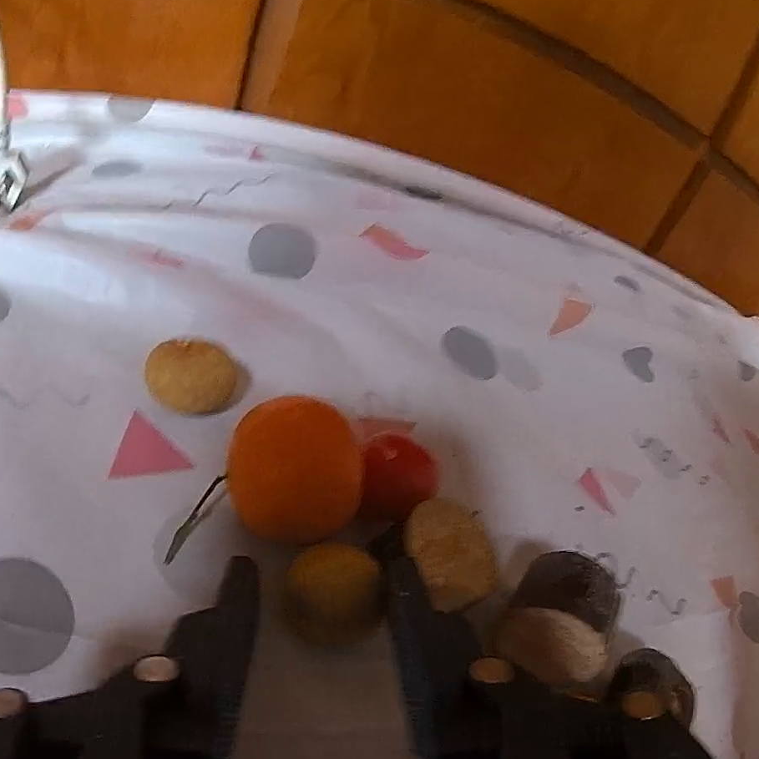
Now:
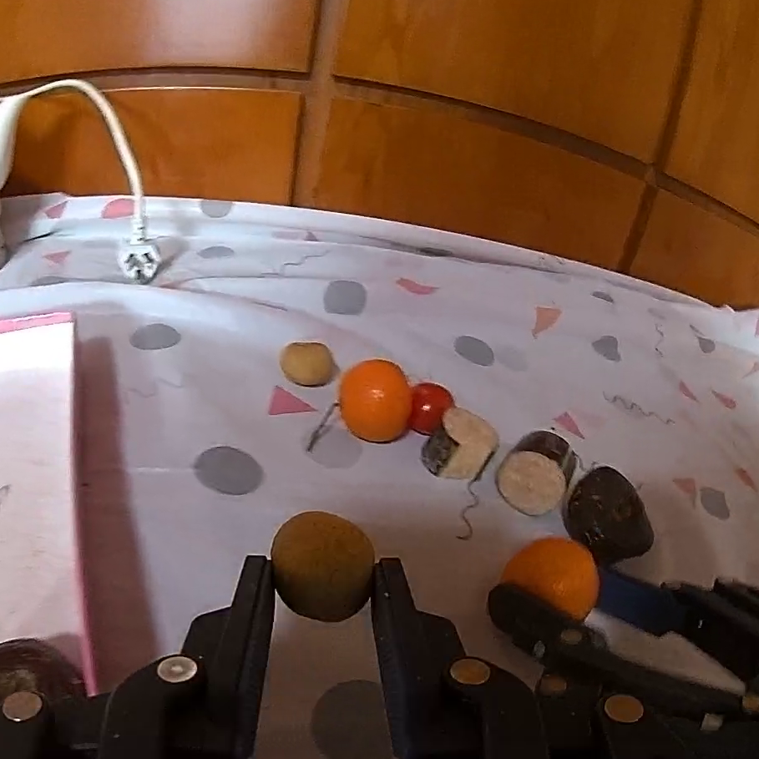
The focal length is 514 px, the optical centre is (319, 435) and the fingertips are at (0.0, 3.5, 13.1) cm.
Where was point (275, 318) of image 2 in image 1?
[162, 283]
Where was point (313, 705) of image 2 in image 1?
out of view
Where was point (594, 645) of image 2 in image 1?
out of view
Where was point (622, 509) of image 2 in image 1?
[672, 702]
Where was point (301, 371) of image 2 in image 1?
[176, 393]
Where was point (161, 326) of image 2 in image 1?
out of view
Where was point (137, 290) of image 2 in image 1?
out of view
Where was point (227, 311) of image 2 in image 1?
[94, 269]
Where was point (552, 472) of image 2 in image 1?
[584, 641]
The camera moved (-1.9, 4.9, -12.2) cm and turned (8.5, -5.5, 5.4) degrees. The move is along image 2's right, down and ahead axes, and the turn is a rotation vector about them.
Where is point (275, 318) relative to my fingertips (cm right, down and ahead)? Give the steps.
In image 1: (162, 283)
Lens distortion: too large to triangulate
Depth by eye ~ 32.5 cm
Right of the camera = (x - centre x) * depth / focal length = (275 - 319) * 32.5 / 514 = -2.8 cm
Down from the camera = (y - centre y) * depth / focal length = (318 - 435) * 32.5 / 514 = -7.4 cm
From the fingertips = (right, down, depth) - fingertips = (-2.8, -7.4, 32.5) - (0.0, 3.5, 13.1) = (-2.8, -10.9, 19.4) cm
Between the fingers? no
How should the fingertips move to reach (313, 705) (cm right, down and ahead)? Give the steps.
In image 1: out of view, so can't triangulate
Depth by eye ~ 15.0 cm
Right of the camera ~ -0.2 cm
Down from the camera ~ 8.7 cm
From the fingertips = (right, down, depth) - fingertips = (-0.2, 8.7, 15.0) - (0.0, 3.5, 13.1) = (-0.2, 5.2, 1.9) cm
Between the fingers? no
